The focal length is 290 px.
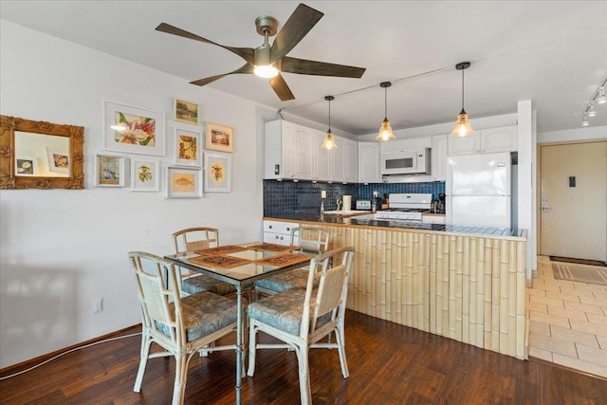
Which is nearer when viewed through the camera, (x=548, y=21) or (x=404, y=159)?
(x=548, y=21)

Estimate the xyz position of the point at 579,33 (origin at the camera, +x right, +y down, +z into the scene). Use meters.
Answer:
(1.97, -1.20, 2.08)

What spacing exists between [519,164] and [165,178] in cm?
405

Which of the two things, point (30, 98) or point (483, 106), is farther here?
point (483, 106)

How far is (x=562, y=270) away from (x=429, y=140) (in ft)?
9.32

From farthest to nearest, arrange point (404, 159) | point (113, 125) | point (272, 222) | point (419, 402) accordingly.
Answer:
point (404, 159), point (272, 222), point (113, 125), point (419, 402)

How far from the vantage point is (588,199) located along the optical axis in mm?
5035

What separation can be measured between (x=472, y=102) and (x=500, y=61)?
1196 mm

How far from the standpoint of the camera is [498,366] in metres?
2.02

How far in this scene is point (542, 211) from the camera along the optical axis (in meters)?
5.41

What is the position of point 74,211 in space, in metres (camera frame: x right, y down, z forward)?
(-1.77, 0.07, 2.25)

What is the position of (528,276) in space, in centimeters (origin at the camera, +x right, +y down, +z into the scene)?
(286, 94, 371)

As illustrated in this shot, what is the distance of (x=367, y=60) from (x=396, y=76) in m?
0.49

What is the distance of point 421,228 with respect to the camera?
8.43 ft

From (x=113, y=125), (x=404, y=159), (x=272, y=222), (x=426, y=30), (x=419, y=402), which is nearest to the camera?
(x=419, y=402)

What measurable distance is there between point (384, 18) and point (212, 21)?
113 cm

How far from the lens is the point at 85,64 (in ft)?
7.55

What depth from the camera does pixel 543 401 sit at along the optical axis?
1.67 m

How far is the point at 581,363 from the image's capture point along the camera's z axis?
204cm

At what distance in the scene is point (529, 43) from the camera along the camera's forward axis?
86.3 inches

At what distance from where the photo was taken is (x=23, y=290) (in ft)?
6.69

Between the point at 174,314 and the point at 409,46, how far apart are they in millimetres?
2474

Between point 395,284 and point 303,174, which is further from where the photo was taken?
point 303,174
